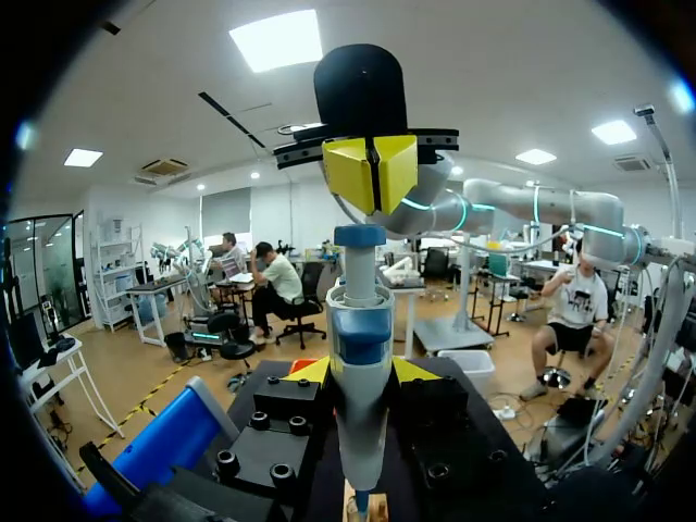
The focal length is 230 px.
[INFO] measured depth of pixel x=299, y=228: 5.2 m
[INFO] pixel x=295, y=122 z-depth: 2.3 m
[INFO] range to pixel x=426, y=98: 1.8 m
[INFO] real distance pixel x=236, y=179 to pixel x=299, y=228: 1.9 m
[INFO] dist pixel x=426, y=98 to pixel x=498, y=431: 2.7 m
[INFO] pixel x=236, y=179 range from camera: 4.2 m
